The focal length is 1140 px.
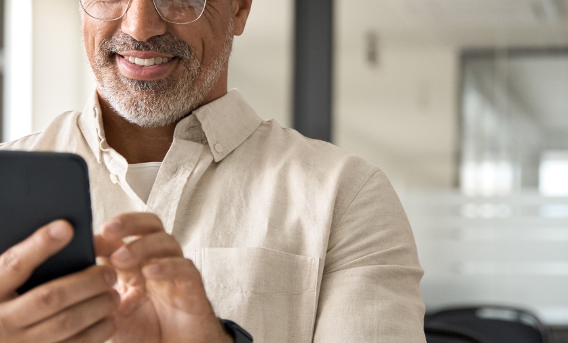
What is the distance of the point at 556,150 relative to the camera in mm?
5366

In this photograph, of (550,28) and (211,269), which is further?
(550,28)

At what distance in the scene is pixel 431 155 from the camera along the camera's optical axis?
5.49 meters

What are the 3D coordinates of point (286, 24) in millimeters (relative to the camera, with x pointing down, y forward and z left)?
(-738, 5700, -14)

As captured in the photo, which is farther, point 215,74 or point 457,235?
point 457,235

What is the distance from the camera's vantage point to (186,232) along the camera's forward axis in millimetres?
1429

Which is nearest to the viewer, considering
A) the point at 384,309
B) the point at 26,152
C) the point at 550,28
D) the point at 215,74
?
the point at 26,152

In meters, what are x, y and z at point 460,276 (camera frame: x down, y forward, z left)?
(0.50, 5.49, -0.85)

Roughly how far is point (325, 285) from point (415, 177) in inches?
164

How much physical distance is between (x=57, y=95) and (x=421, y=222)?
1984 mm

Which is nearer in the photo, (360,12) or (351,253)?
(351,253)

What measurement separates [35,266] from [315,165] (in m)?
0.66

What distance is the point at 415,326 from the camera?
1341 mm

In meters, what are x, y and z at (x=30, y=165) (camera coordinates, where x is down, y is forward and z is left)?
(0.00, 0.85, 0.19)

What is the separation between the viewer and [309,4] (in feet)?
18.7

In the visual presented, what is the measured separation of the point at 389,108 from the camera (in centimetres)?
553

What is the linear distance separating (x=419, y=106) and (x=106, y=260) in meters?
4.61

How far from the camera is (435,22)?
5.50 meters

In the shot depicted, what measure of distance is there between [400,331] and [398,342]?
2cm

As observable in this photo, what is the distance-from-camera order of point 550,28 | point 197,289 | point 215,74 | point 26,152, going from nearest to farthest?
point 26,152 < point 197,289 < point 215,74 < point 550,28

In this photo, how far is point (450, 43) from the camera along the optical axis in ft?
17.9

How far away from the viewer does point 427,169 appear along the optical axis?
549cm

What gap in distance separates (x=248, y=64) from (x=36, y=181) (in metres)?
4.83
